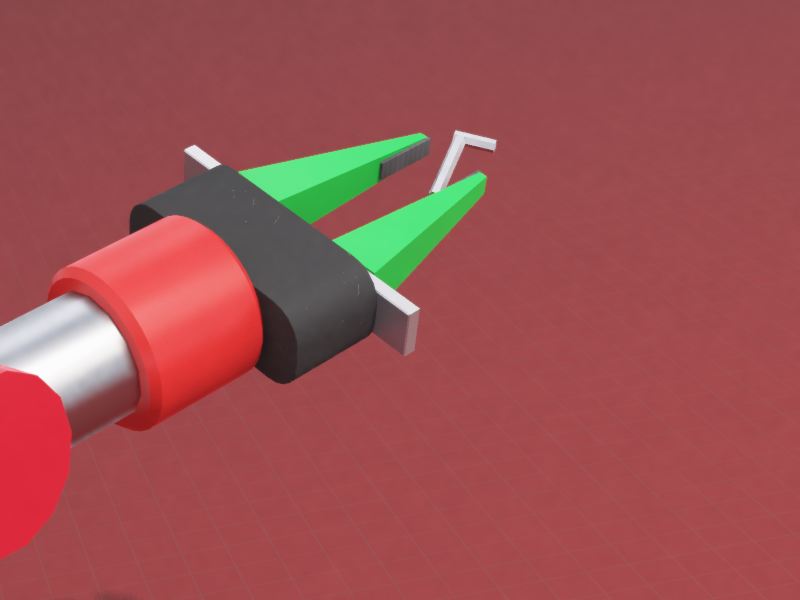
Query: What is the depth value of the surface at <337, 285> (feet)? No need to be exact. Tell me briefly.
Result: The camera is 2 feet from the surface at <337, 285>.
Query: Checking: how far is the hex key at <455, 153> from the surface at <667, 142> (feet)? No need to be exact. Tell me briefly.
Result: My estimate is 4 feet.
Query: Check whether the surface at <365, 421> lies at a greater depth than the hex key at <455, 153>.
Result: yes
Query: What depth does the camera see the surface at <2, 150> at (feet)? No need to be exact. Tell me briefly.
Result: Maybe 7 feet.
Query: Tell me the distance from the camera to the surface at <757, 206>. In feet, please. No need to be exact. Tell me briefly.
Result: Looks like 6 feet.
